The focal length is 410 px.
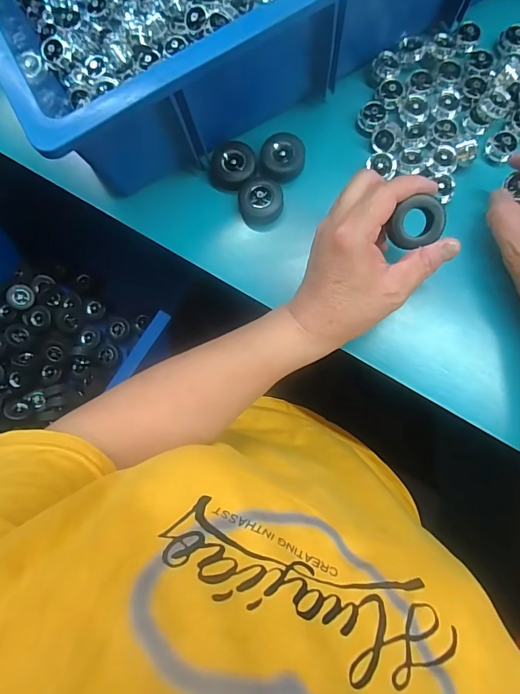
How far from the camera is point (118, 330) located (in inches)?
23.36

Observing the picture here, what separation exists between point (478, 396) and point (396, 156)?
8.16 inches

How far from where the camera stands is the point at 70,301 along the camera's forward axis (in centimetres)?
60.5

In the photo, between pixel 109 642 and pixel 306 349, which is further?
pixel 306 349

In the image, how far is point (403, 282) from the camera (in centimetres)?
27.7

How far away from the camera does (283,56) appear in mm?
335

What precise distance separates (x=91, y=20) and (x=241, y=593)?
1.564ft

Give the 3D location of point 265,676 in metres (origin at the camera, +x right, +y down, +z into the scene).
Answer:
(0.002, 0.124, 0.153)

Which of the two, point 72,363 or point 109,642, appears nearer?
point 109,642

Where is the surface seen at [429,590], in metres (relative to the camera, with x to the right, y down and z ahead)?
(0.089, 0.128, 0.215)

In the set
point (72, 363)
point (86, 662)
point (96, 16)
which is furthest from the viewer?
point (72, 363)

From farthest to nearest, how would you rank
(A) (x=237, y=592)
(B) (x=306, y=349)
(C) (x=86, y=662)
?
(B) (x=306, y=349) → (A) (x=237, y=592) → (C) (x=86, y=662)

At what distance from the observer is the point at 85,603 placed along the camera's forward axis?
0.517 feet

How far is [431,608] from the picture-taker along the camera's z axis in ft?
0.67

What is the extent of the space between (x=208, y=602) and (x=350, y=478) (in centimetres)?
17.4

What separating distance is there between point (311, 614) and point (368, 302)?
0.18 m

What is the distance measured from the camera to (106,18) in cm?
37.4

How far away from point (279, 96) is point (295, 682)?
1.329 feet

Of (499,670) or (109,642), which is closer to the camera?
(109,642)

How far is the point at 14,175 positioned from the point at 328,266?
0.50 metres

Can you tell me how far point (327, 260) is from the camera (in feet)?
0.90

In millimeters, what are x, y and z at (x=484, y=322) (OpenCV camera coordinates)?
(182, -20, 332)

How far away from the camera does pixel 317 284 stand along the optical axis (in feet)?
0.93
